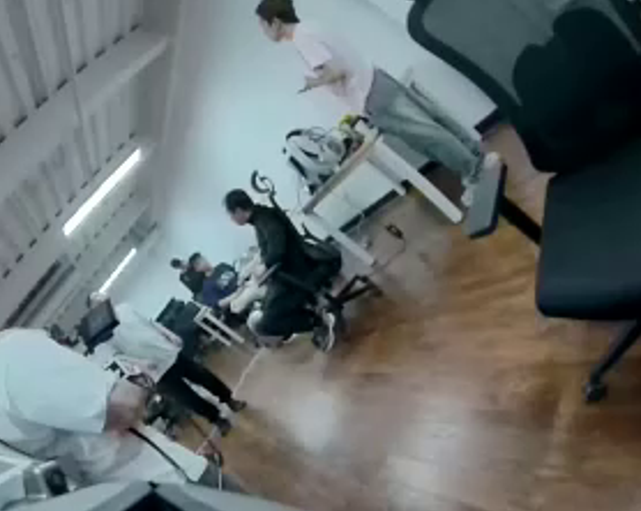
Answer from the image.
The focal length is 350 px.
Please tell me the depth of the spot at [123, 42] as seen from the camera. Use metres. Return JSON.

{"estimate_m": 2.68}

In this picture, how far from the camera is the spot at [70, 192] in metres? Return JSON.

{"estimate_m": 3.30}

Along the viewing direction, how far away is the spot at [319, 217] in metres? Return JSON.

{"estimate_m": 2.97}

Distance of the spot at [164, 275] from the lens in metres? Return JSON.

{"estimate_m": 4.20}

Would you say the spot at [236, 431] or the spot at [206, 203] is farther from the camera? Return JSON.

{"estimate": "spot at [206, 203]"}

